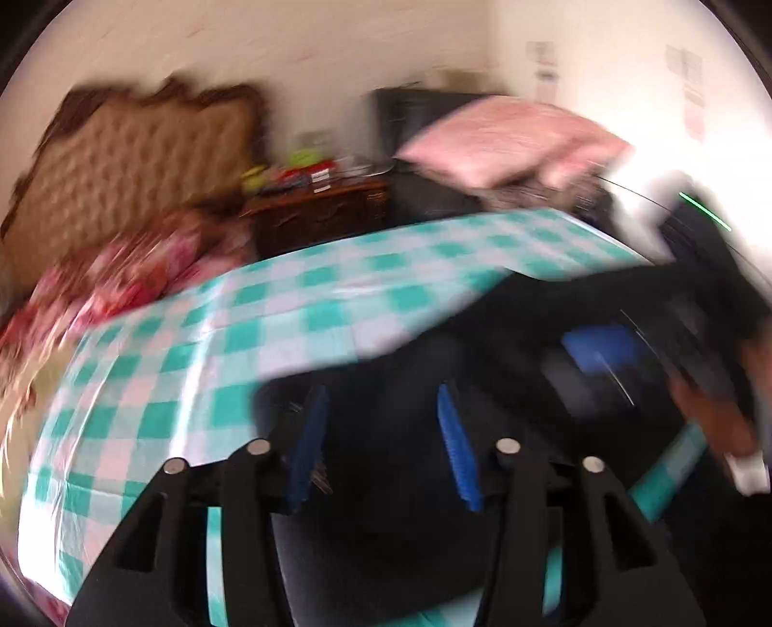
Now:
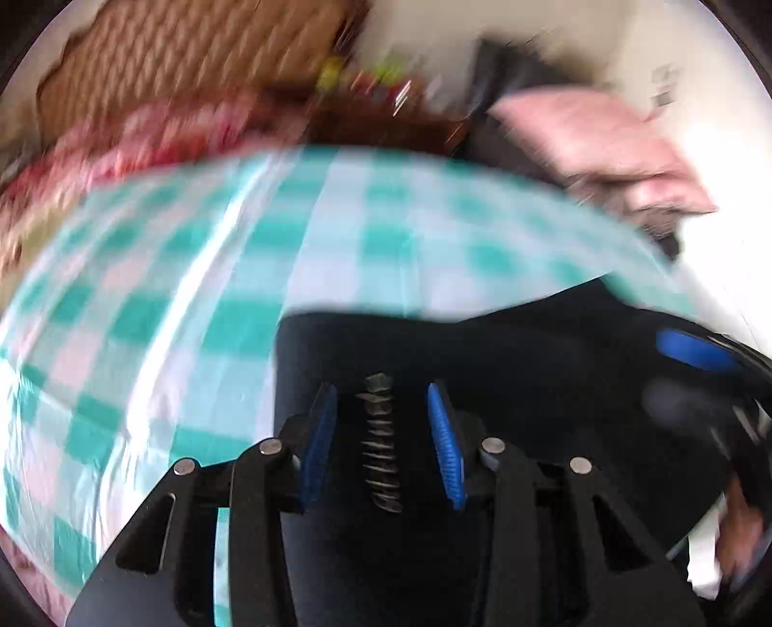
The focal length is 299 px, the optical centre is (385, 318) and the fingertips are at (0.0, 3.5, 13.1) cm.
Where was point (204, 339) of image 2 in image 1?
[211, 422]
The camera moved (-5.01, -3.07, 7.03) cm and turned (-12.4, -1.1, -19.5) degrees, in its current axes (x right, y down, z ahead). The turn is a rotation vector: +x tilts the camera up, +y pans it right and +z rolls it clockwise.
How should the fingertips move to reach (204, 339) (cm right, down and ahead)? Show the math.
Match in image 1: (211, 422)
Lens distortion: too large to triangulate
Depth: about 19.4 cm
Right of the camera: about -13.6 cm
Down from the camera: about 1.6 cm
From the fingertips = (right, down, depth) - fingertips = (-13.6, 1.6, 19.4) - (0.0, 3.5, 13.1) = (-13.6, -1.9, 6.3) cm
Between the fingers? no
